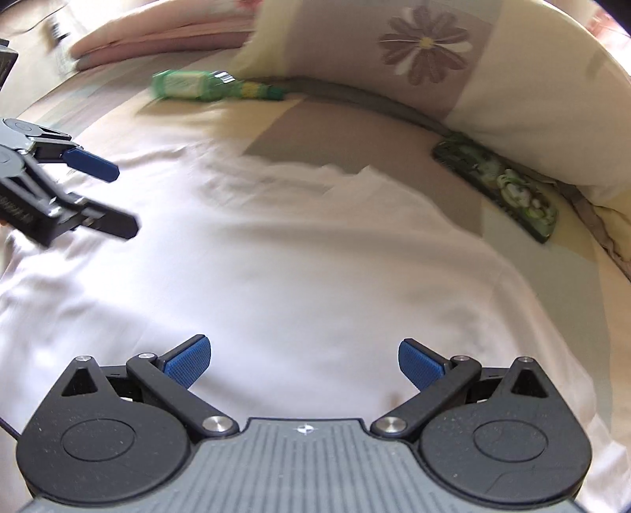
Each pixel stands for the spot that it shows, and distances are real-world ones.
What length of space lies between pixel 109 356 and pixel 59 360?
0.054 metres

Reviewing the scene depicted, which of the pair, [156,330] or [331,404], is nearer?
[331,404]

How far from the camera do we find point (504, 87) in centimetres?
21.8

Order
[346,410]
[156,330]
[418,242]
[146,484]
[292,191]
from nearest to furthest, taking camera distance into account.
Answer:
[146,484]
[346,410]
[156,330]
[418,242]
[292,191]

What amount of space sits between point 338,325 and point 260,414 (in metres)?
0.072

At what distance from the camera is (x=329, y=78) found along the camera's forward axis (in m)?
0.337

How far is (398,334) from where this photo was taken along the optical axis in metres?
0.175

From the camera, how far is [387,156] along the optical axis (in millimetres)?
282

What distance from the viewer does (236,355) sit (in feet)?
0.547

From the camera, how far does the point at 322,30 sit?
0.916 feet

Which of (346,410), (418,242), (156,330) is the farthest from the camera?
(418,242)

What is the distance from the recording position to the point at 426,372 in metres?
0.102

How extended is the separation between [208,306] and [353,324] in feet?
0.309

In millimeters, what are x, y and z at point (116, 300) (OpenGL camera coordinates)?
(-140, -21, -185)

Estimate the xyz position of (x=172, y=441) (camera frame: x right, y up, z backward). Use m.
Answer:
(-0.027, -0.035, -0.049)

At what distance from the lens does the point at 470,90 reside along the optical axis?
0.797 feet

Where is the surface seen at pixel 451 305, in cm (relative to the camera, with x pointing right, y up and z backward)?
(10.1, -2.3, -18.5)

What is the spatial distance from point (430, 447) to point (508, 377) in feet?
0.135

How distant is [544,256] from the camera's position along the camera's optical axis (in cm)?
21.7

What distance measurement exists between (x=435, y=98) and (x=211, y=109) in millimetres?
295

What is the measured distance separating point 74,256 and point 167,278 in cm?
11.5

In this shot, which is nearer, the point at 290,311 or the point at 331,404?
the point at 331,404

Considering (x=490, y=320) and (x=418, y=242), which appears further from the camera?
(x=418, y=242)
